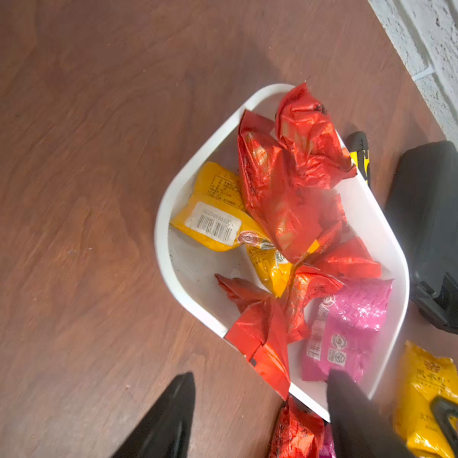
- If you stuck a marker halfway between the labelled yellow sachet at x=211, y=214 and the pink sachet at x=350, y=325, which side of the marker would the labelled yellow sachet at x=211, y=214 be on, right or left?
- left
- If the image is turned a quarter turn counterclockwise, does the red sachet at x=259, y=337 end up lower or higher than the pink sachet at x=350, y=325?
- lower
